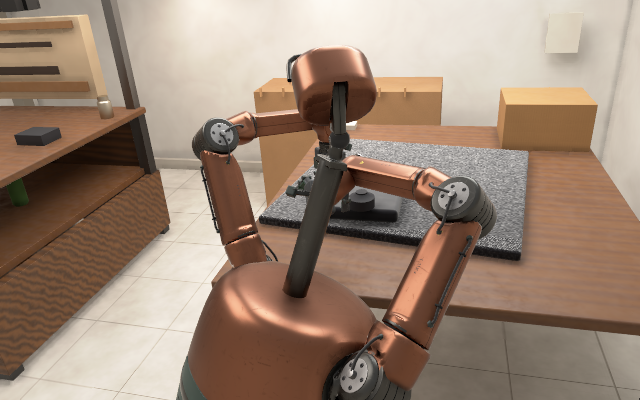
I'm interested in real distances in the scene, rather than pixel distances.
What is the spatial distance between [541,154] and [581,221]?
64.6 cm

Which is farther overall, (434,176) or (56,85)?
(56,85)

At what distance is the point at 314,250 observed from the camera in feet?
3.213

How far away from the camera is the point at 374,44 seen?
367.2 cm

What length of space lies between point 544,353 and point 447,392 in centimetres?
50.3

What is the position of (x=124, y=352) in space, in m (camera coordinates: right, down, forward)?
(-0.918, 0.716, 2.340)

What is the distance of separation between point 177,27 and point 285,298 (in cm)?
354.9

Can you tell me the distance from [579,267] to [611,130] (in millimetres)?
2449

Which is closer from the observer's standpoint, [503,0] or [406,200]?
[406,200]

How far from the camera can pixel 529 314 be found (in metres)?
1.303

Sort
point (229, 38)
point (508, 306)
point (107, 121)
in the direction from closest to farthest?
1. point (508, 306)
2. point (107, 121)
3. point (229, 38)

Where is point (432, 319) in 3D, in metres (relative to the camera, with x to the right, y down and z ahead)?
(0.196, 0.209, 0.870)

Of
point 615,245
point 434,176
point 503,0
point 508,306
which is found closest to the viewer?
point 434,176

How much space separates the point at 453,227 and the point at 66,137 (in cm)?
228.7

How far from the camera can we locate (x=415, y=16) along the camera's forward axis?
11.551 ft

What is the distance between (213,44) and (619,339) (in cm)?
335.9

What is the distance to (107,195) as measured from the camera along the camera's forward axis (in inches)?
111.76

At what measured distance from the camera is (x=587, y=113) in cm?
220.3

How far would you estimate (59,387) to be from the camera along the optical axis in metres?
2.165

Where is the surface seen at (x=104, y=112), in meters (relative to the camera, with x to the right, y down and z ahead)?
(-1.217, -0.494, 2.815)

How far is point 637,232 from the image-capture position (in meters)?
1.626

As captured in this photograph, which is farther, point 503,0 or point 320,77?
point 503,0

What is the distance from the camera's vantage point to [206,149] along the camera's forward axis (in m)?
1.276
